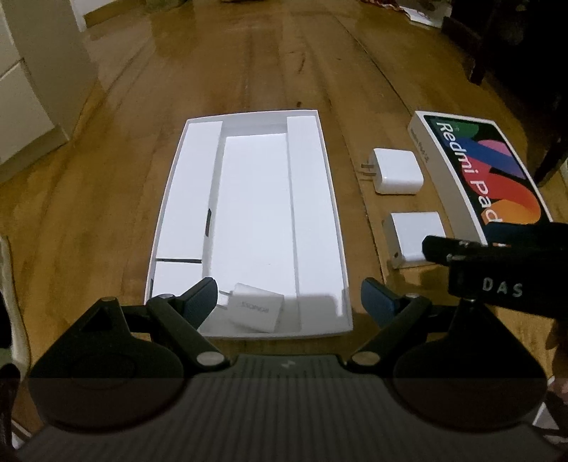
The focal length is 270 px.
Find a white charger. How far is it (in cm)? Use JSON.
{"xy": [254, 310], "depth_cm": 19.8}
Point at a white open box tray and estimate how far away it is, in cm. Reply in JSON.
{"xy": [312, 199], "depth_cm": 24.5}
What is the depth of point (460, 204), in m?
0.246
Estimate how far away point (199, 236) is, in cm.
23.3
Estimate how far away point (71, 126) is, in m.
0.371
